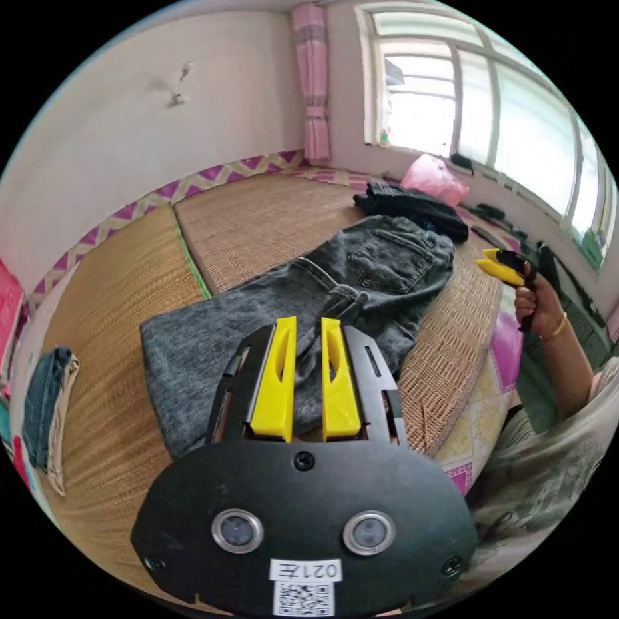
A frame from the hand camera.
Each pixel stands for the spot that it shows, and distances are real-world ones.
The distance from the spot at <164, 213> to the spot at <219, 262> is 131 cm.
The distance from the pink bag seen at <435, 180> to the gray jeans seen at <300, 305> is 127 cm.
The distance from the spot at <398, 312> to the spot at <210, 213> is 117 cm.
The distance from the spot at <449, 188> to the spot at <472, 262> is 71 cm.
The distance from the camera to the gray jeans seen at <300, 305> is 40 cm.
